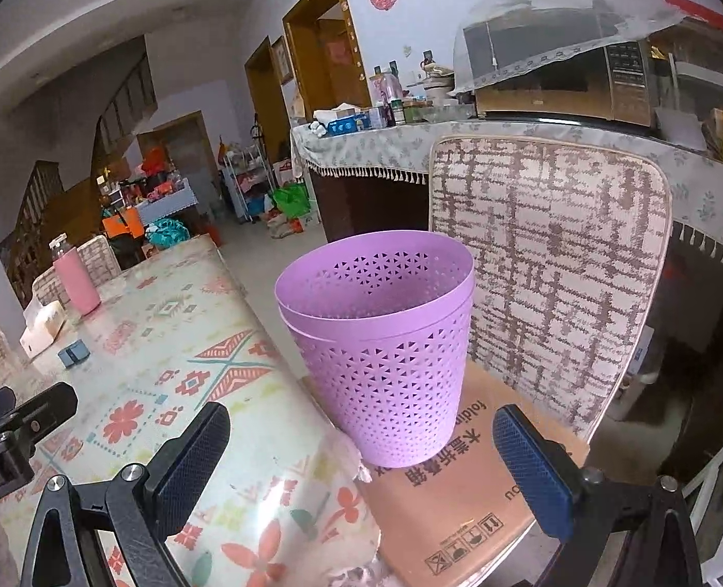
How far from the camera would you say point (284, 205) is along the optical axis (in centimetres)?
308.6

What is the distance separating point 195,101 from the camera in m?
3.79

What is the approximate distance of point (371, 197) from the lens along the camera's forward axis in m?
1.59

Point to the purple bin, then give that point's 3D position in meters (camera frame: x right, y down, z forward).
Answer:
(380, 342), at (0.015, 0.039, 0.250)

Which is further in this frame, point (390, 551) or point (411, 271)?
point (411, 271)

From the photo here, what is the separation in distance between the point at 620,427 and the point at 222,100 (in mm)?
5716

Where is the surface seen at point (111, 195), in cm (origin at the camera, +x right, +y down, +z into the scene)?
(-241.0, -99.6, 226.9)

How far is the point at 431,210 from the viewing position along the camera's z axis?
1.887ft

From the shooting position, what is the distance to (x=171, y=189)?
8.529 ft

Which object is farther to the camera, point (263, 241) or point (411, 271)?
point (263, 241)

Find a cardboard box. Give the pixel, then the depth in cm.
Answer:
[465, 499], 31.7 cm

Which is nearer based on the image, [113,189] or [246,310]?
[246,310]

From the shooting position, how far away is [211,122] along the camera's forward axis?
13.348 ft

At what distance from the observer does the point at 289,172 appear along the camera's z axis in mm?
3508

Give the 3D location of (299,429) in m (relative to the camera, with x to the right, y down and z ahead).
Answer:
(-0.041, 0.088, 0.190)

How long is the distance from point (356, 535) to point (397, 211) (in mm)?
1683

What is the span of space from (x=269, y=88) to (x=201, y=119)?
5.174 feet

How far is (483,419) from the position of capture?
0.42 m

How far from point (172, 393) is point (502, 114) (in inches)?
37.18
